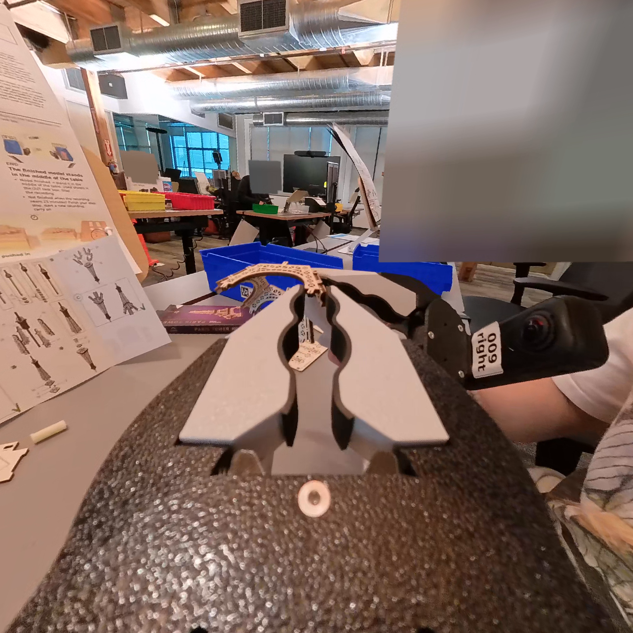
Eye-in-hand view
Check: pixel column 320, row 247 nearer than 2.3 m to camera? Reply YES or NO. YES.
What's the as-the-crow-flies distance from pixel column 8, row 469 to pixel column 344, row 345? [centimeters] Close to 33.9 cm.
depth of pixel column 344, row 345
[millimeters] Pixel column 344, row 345 sits about 99 mm away.
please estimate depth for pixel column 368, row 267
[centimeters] 78.7 cm, roughly.
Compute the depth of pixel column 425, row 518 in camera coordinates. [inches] About 1.9 in.
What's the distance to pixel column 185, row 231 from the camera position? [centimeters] That's 232.6 cm.
